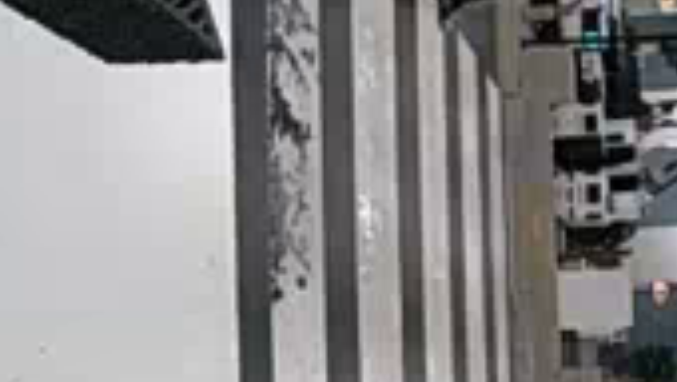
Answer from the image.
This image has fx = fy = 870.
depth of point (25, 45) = 0.457 m
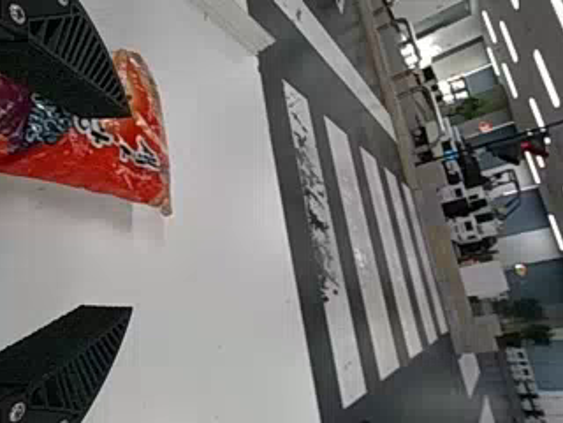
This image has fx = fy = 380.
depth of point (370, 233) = 3.682 m
